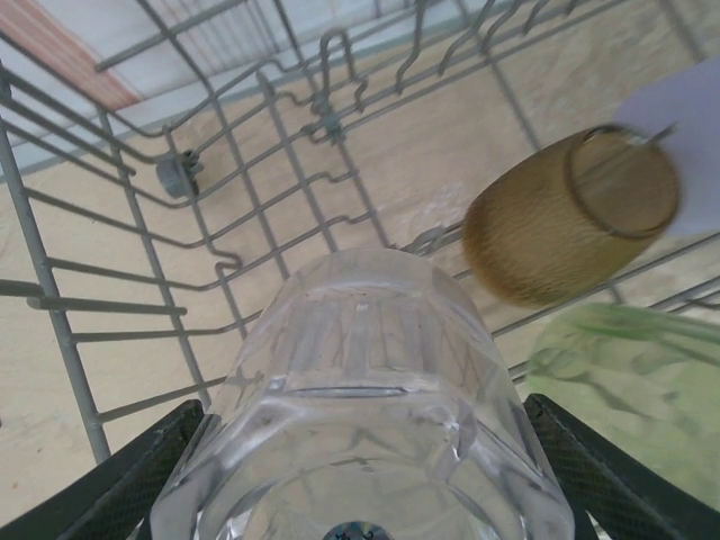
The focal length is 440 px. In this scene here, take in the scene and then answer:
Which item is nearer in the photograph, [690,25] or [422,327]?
[422,327]

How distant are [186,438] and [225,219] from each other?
0.253 meters

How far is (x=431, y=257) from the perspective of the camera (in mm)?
299

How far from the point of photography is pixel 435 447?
0.228ft

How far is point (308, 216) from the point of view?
0.314 m

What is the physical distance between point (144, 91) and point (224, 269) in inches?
6.59

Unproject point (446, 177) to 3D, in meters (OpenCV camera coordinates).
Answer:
(0.063, -0.063, 0.306)

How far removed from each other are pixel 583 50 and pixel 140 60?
32.3cm

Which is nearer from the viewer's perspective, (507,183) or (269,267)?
(507,183)

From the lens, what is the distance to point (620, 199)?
0.165 m

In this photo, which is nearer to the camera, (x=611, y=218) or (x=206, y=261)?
(x=611, y=218)

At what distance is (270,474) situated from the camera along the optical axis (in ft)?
0.232

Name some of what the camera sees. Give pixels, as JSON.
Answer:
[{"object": "clear ribbed plastic tumbler", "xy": [360, 371]}]

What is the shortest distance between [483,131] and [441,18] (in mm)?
93

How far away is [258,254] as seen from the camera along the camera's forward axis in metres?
0.314

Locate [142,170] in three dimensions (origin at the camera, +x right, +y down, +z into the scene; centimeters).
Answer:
(-16.6, -7.5, 34.0)

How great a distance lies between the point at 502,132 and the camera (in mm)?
305

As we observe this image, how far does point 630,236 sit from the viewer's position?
164 mm
